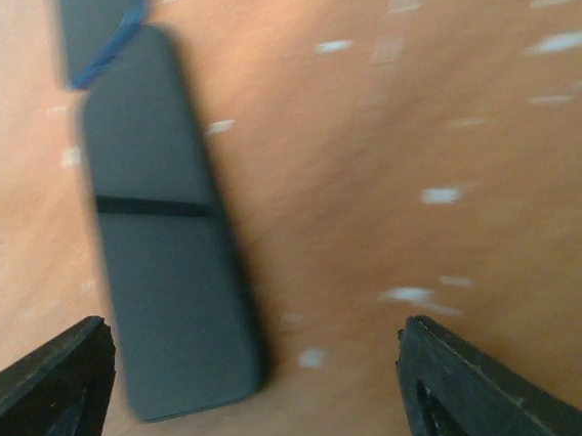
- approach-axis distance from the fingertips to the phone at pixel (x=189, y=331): 1.2 inches
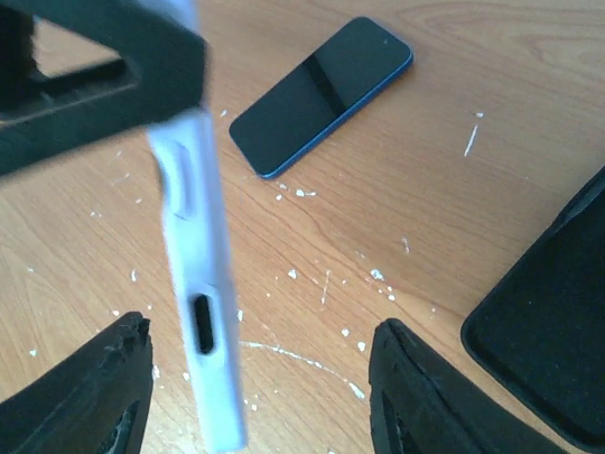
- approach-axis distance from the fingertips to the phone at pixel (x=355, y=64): 10.6 inches
